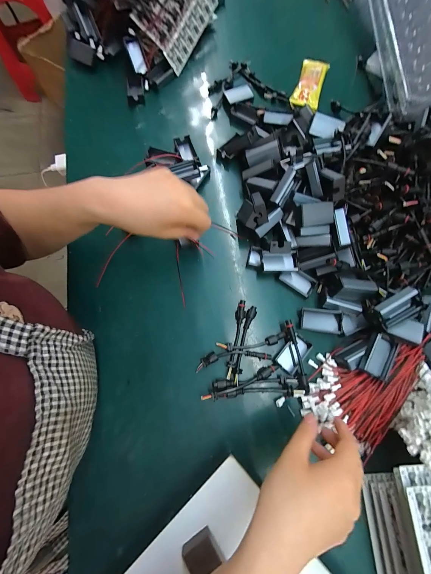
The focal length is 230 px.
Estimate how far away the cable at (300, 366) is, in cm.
30.9
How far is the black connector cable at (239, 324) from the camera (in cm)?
32.1
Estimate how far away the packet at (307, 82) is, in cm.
44.2
